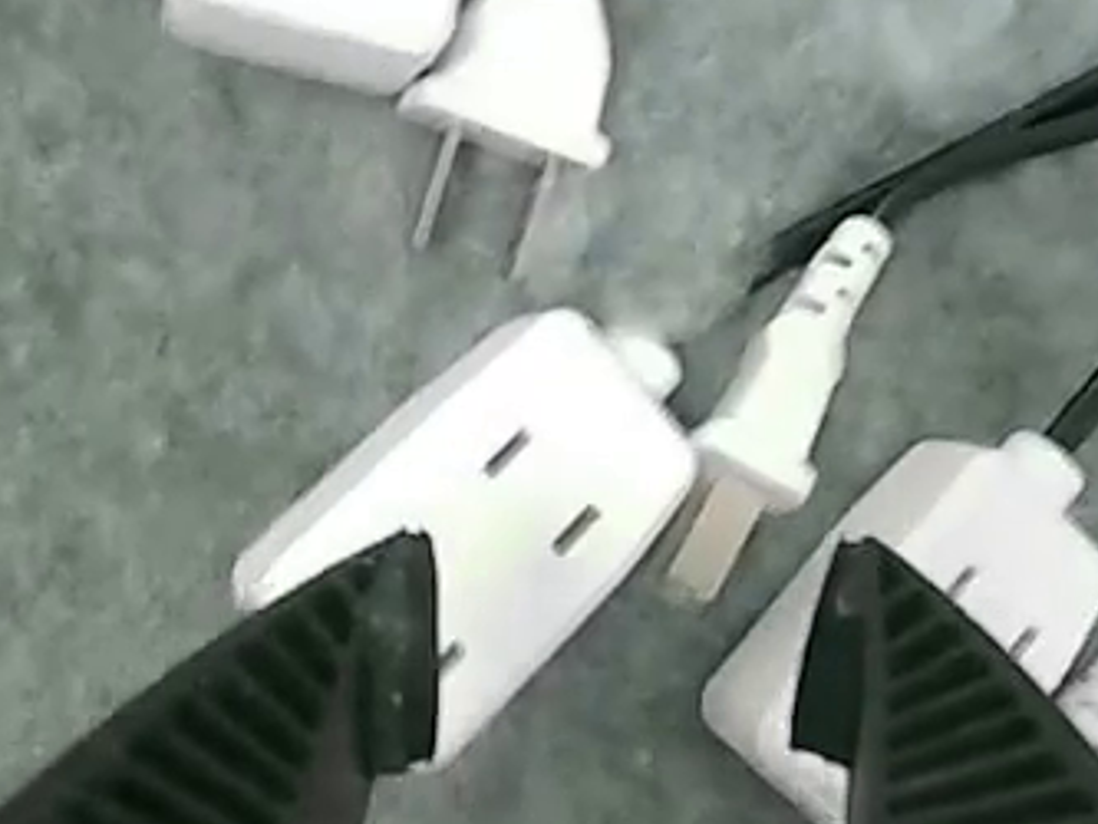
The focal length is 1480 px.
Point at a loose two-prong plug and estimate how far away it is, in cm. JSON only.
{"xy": [760, 416], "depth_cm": 17.4}
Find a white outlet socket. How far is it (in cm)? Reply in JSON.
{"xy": [473, 512], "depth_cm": 16.1}
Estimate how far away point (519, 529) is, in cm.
16.2
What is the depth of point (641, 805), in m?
0.188
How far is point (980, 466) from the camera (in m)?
0.182
